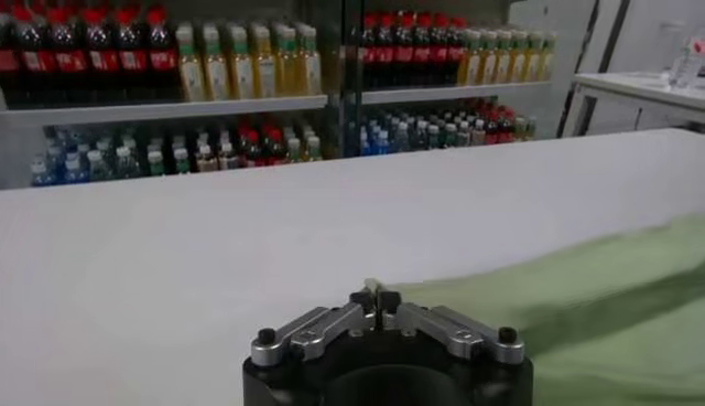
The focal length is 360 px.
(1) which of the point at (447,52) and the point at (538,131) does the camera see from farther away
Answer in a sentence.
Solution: Of the point at (447,52) and the point at (538,131), the one with the larger depth is the point at (538,131).
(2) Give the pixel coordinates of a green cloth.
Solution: (595,287)
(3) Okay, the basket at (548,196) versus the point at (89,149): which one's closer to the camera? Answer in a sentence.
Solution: I can't find the basket in this picture.
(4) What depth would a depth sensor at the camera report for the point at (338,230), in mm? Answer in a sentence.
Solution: The distance from the camera to the point at (338,230) is 383 millimeters.
